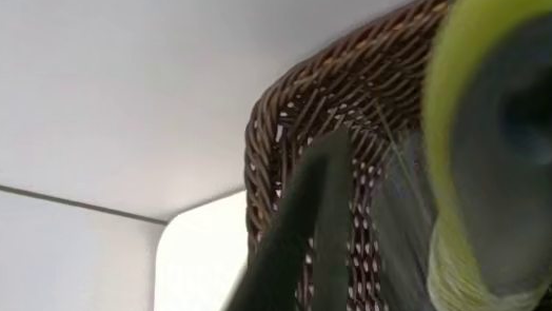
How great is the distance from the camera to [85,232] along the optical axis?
1.739 ft

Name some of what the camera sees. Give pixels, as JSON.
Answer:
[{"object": "brush", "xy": [519, 110]}]

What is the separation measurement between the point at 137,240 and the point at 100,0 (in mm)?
286

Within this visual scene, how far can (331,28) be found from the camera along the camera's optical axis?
1.043ft

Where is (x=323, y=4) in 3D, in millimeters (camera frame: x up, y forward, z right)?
(66, 301, 22)

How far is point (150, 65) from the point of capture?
1.153ft

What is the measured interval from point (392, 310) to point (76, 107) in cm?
20.1

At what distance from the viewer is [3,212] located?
1.618 feet

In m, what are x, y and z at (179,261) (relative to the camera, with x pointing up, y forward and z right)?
(-0.082, 0.543, -0.070)

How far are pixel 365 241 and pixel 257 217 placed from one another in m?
0.06

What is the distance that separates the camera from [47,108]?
1.287 feet

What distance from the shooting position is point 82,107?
0.39 metres

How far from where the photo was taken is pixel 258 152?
0.33 metres

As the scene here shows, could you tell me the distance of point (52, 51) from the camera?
1.113 ft

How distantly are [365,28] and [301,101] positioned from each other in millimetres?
50
